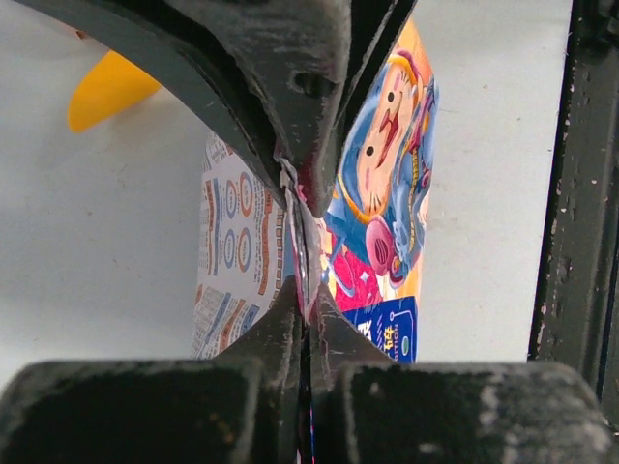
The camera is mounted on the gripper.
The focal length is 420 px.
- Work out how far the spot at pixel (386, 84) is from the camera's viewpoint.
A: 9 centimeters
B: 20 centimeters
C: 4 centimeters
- B
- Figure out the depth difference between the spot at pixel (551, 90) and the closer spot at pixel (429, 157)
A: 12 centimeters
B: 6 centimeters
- A
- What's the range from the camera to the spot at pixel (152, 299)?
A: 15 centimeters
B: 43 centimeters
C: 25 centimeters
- B
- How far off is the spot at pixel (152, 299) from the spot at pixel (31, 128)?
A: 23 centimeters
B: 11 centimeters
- A
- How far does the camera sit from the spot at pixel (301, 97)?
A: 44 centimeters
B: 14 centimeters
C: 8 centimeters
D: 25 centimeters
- C
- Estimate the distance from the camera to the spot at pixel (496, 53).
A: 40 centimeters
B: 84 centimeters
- A
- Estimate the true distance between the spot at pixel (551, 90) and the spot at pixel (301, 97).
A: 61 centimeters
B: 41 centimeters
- B
